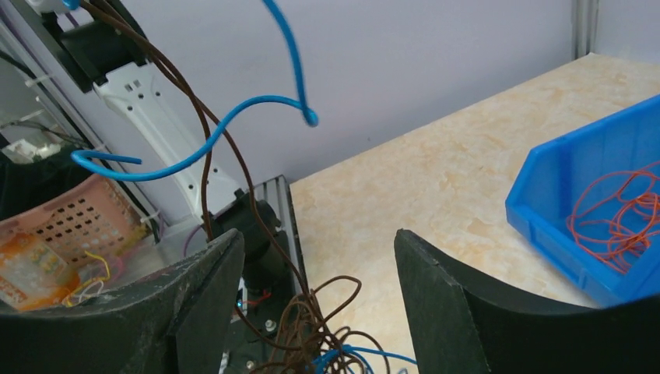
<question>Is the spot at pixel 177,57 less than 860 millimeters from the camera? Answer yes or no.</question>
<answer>Yes</answer>
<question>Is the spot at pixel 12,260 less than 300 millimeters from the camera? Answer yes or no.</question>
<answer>No</answer>
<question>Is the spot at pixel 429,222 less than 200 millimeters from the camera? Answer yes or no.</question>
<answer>No</answer>
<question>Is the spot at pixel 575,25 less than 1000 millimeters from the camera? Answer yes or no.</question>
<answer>Yes</answer>
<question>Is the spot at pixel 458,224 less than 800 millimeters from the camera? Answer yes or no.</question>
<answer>Yes</answer>
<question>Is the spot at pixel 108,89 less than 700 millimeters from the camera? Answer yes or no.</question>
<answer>Yes</answer>
